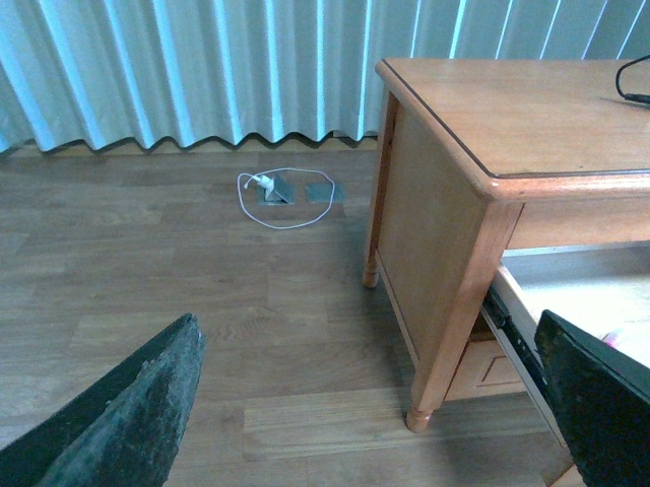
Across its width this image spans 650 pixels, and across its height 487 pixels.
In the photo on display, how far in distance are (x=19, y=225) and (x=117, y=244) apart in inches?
11.81

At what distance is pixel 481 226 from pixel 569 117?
0.677ft

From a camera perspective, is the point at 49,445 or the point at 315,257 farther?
the point at 315,257

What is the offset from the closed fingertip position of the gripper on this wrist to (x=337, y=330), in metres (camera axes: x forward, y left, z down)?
(0.766, -0.018, 0.156)

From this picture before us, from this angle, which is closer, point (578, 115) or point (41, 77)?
point (578, 115)

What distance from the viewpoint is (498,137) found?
416mm

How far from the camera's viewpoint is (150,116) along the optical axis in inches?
54.98

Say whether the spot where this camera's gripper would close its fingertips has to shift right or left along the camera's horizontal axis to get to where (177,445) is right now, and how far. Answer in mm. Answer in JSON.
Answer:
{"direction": "left", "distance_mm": 44}

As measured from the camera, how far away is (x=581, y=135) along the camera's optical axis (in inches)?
16.86

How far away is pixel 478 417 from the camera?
0.718 metres

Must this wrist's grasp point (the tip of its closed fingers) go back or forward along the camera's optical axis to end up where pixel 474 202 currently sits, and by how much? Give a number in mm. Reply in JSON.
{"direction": "forward", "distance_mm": 294}

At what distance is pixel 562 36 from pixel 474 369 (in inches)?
52.30

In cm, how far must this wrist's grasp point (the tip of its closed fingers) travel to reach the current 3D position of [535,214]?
35.5

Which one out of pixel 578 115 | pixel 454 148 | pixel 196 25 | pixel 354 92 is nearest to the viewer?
pixel 454 148

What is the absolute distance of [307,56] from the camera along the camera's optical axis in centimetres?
133.3

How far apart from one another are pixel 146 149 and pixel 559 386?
5.157ft

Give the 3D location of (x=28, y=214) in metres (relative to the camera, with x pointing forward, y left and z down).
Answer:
(1.147, 0.845, -0.098)

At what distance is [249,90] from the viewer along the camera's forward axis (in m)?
1.395

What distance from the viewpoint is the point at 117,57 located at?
1241mm

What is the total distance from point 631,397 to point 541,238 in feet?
1.268

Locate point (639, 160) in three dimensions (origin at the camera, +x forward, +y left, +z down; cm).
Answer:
(38.6, -30.3, -8.5)

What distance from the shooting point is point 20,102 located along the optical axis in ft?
4.188

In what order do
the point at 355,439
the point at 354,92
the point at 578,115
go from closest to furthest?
the point at 578,115
the point at 355,439
the point at 354,92

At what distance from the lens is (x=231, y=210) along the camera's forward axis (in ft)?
3.922

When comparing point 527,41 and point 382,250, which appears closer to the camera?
point 382,250

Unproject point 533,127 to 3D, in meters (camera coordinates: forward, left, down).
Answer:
(0.442, -0.230, -0.134)

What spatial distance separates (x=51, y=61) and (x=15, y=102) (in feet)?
0.729
